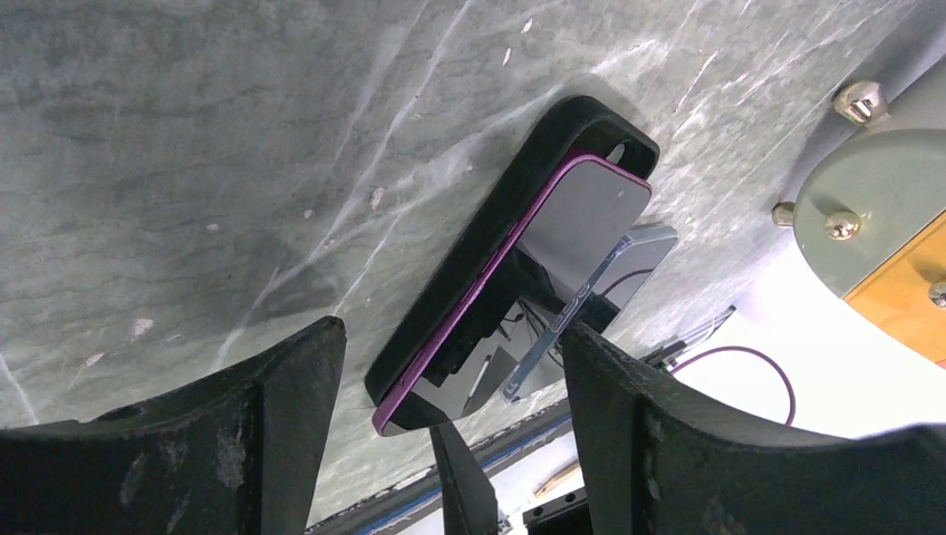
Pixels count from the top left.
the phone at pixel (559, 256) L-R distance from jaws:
0.040 m to the right
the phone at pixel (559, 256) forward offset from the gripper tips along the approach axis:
0.045 m
